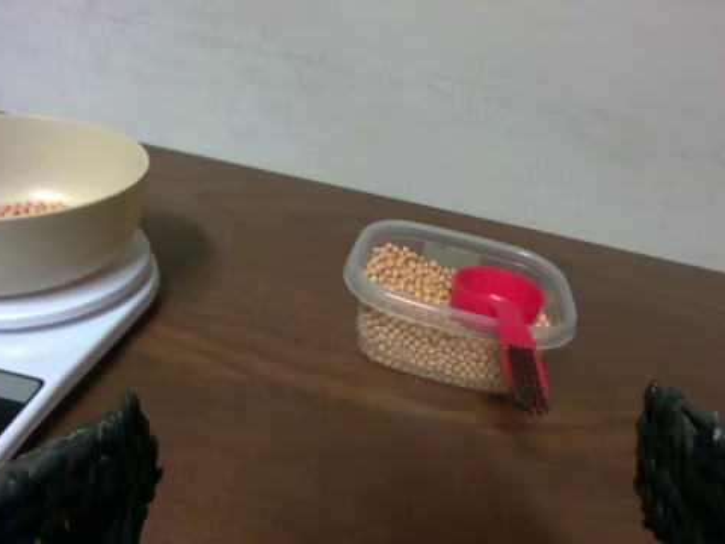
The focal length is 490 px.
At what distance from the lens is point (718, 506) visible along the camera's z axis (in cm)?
6.5

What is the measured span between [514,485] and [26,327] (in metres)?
0.301

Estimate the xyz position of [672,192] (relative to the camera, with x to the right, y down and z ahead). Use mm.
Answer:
(369, -94, 562)

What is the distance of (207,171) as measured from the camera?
23.42 inches

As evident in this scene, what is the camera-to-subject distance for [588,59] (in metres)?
0.506

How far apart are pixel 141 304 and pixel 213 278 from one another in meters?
0.078

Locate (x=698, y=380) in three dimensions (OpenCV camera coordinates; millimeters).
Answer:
(280, 90, 392)

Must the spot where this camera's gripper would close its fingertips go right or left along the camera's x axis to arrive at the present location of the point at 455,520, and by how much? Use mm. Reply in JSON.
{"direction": "right", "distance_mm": 45}

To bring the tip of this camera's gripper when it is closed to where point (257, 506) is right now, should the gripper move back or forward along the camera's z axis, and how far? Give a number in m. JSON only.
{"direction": "forward", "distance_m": 0.158}

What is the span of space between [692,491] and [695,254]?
25.40 inches

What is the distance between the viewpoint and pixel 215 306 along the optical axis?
386mm

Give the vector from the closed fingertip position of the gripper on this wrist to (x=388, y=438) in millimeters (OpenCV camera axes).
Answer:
(12, 68, 206)

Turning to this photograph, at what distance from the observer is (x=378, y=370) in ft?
1.148

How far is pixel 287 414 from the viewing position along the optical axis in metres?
0.306

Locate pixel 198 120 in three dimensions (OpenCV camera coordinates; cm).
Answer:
(-19.8, -18.4, 60.1)

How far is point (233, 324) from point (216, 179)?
27.0 cm

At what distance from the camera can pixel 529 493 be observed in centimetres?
28.0

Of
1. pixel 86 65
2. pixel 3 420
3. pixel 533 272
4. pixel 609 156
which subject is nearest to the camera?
pixel 3 420

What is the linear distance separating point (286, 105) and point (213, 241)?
20.6 cm

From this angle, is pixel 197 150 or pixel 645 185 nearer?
pixel 645 185

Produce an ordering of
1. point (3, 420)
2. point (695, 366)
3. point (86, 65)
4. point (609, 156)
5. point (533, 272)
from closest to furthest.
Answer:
1. point (3, 420)
2. point (533, 272)
3. point (695, 366)
4. point (609, 156)
5. point (86, 65)

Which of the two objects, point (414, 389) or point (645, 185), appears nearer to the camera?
point (414, 389)

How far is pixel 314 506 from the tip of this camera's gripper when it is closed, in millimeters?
186

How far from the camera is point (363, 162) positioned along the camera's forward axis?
1.964ft

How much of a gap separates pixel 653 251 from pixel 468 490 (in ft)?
1.546

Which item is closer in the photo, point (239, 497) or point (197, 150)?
point (239, 497)

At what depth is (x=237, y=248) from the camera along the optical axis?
459mm
